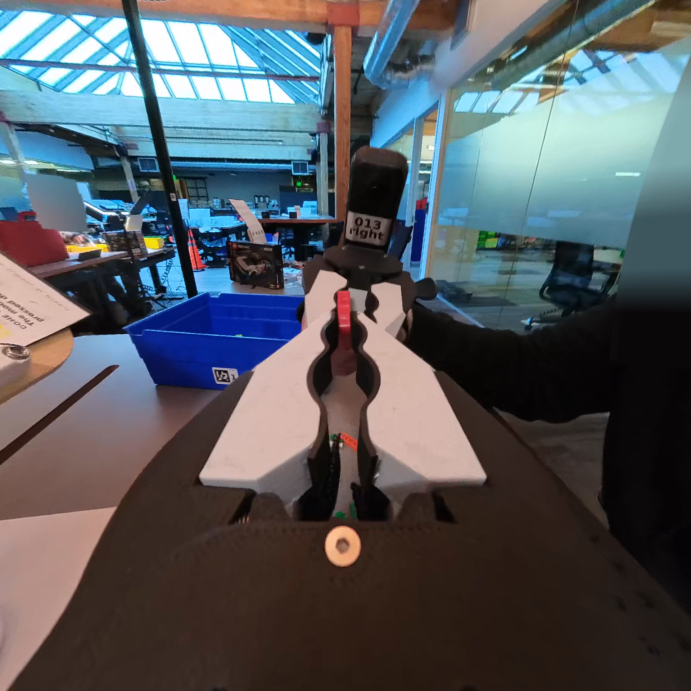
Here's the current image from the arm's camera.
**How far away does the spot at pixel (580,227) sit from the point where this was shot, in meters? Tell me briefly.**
Estimated at 2.11 metres.

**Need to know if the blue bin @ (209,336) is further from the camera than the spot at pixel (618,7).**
No

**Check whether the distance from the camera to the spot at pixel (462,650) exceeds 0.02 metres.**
Yes

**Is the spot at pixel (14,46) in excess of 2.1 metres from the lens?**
Yes

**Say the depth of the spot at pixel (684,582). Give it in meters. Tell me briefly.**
Depth: 0.23 metres.

